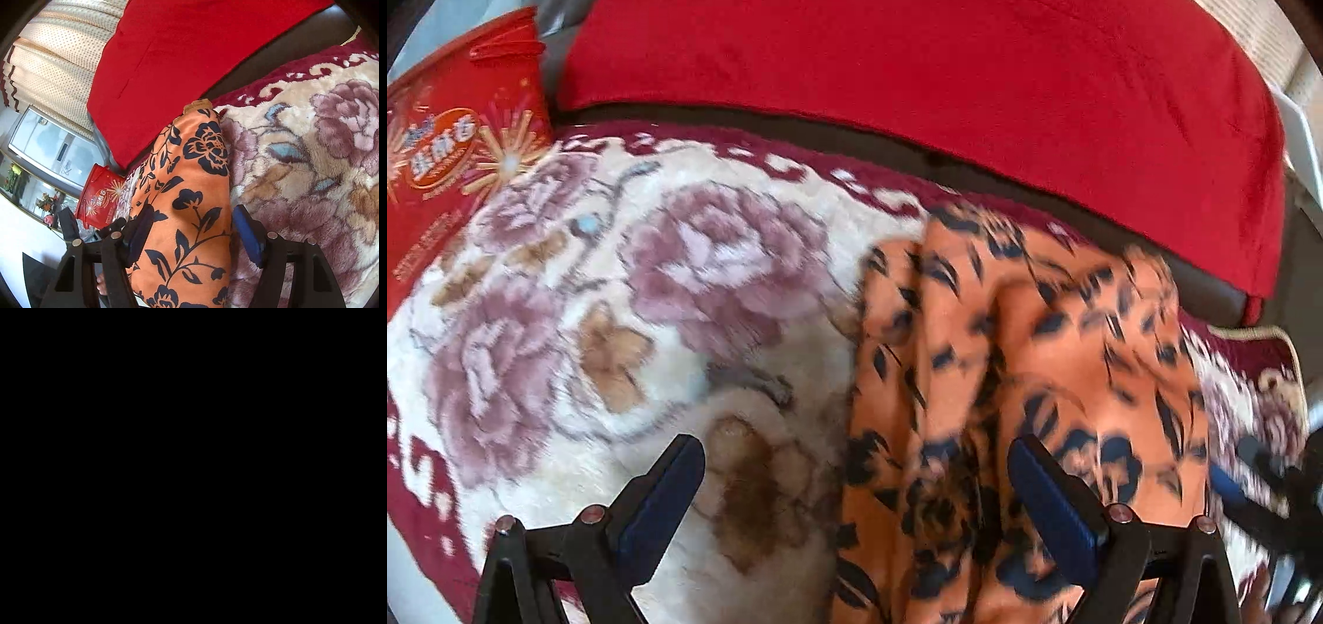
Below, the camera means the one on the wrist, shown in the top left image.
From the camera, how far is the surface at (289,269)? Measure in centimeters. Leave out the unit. 7.5
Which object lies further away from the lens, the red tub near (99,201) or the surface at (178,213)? red tub near (99,201)
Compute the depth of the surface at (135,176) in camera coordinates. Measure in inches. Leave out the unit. 19.1
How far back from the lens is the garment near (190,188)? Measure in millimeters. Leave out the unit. 137
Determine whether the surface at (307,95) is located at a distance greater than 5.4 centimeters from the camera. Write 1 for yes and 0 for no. 1
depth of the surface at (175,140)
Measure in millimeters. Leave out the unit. 186
